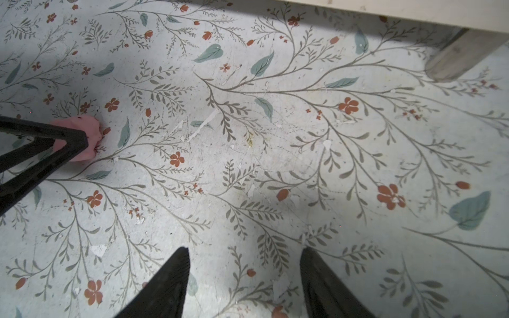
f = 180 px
Report the horizontal and vertical correction that brings the gripper in line with the pink pig seen at (83, 123). Give it in mm.

Left: 154 mm, up: 35 mm.

In this picture, how far from the camera is the pink pig seen at (83, 123) (mm)?

173 mm.

